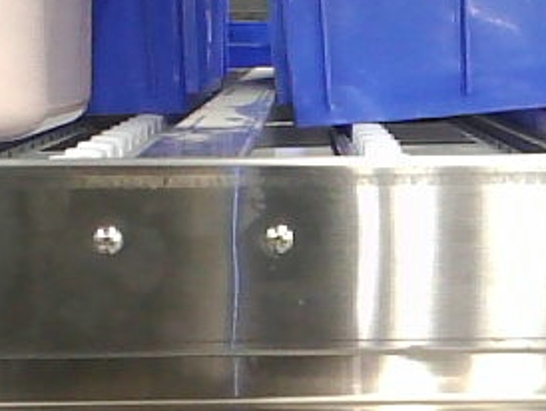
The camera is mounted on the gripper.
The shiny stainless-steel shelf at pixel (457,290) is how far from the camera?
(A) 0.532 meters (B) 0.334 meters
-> B
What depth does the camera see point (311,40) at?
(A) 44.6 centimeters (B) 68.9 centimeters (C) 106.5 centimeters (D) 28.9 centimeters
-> B
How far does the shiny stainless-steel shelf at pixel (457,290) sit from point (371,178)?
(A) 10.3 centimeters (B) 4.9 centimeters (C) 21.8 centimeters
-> B
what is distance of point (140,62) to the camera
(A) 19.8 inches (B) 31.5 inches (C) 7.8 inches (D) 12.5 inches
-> B
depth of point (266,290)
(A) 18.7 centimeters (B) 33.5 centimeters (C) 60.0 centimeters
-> B
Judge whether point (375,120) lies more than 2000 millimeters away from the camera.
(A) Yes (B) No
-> B
